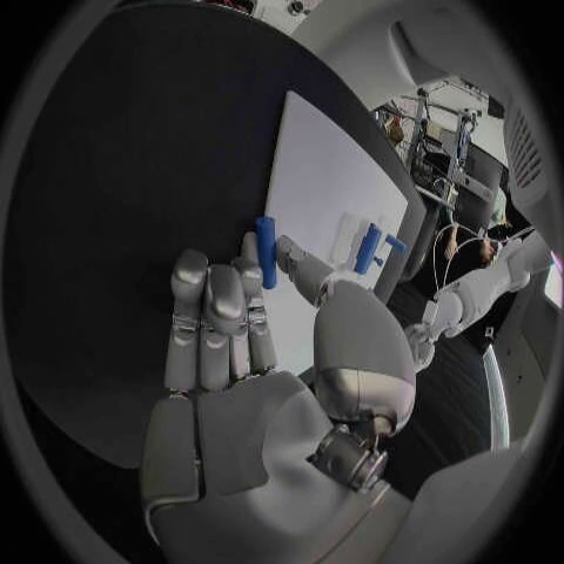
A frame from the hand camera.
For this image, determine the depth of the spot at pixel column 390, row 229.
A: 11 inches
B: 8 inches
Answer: A
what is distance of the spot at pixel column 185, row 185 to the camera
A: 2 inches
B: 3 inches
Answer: B
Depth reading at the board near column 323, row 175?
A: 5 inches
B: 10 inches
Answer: A
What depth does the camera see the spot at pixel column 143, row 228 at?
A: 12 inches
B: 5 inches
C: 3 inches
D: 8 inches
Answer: C
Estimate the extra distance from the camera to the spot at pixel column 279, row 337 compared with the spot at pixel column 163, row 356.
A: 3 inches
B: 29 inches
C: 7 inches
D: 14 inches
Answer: A
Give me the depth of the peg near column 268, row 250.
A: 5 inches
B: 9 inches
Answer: A
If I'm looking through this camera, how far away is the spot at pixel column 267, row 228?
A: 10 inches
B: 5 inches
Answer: B
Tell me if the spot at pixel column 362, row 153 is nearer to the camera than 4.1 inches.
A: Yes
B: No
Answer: B
